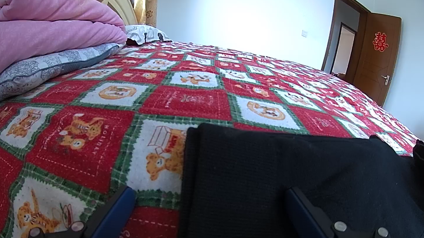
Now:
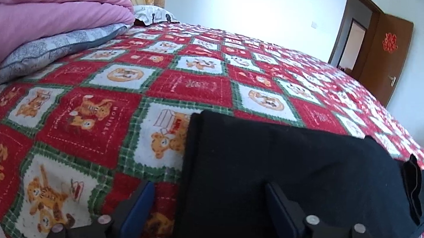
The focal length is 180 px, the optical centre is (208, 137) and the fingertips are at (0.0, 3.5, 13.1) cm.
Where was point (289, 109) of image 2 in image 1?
[290, 117]
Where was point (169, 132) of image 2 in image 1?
[165, 151]
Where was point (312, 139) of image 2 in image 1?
[319, 146]
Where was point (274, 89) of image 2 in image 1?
[273, 98]
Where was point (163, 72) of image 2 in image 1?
[157, 88]
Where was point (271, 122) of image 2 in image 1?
[274, 132]
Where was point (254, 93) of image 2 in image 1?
[252, 104]
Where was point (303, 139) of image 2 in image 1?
[311, 147]
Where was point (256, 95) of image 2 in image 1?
[255, 106]
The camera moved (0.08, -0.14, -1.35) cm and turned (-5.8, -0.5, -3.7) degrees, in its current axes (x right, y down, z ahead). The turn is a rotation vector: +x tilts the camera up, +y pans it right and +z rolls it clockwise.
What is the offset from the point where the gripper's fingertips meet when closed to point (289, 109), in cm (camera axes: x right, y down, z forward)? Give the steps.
Match in image 1: (290, 117)
Lens distortion: small
With the camera's turn undone = (290, 117) rotated by (5.8, 0.5, 3.7) degrees = (295, 104)
Shift in x = 295 - 289 = 6 px, too small to triangulate
Depth by eye ≈ 22.4 cm
Right of the camera ≈ 11.0 cm
Down from the camera ≈ -3.8 cm
From the fingertips = (right, down, depth) - fingertips = (11.0, -3.8, 22.4) - (0.0, 3.5, 13.1) = (11.0, -7.3, 9.3) cm
If I closed now, would that point be between the fingertips? no
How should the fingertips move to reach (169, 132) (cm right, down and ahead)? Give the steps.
Match in image 1: (165, 151)
Lens distortion: small
With the camera's turn undone = (165, 151) rotated by (5.8, 0.5, 3.7) degrees = (167, 130)
Shift in x = 167 - 169 = -2 px, too small to triangulate
Depth by eye ≈ 14.6 cm
Right of the camera = (x - centre x) × depth / focal length = (169 - 208) × 14.6 / 180 = -3.2 cm
Down from the camera = (y - centre y) × depth / focal length = (132 - 137) × 14.6 / 180 = -0.4 cm
From the fingertips = (right, down, depth) - fingertips = (-3.2, -0.4, 14.6) - (0.0, 3.5, 13.1) = (-3.2, -3.9, 1.5) cm
If I closed now, would that point be between the fingertips? no
